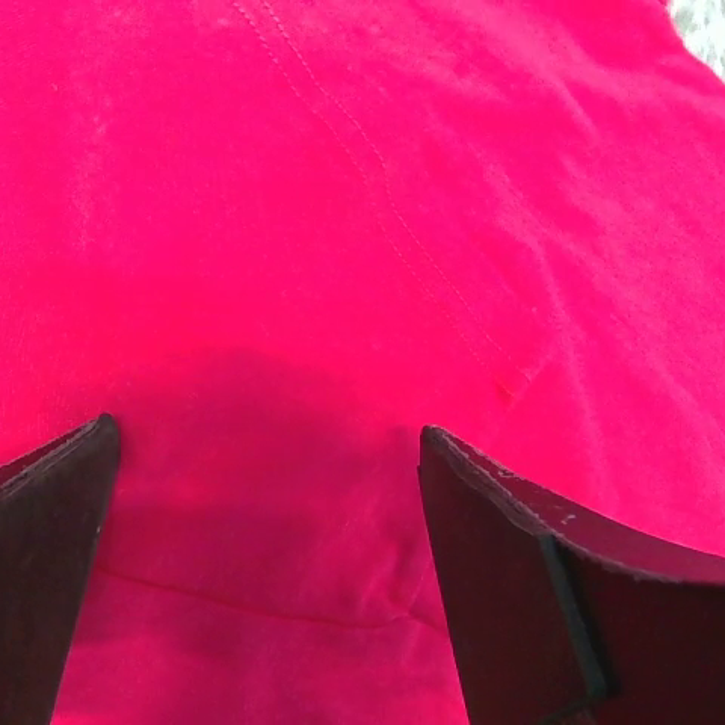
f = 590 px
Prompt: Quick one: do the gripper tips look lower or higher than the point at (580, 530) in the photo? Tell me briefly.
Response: In the photo, the gripper tips appear higher than the point at (580, 530).

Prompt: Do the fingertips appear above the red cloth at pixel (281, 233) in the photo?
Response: No.

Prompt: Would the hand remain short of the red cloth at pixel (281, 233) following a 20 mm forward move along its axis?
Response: yes

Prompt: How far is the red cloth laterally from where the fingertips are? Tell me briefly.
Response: Looks like 4 mm to the right.

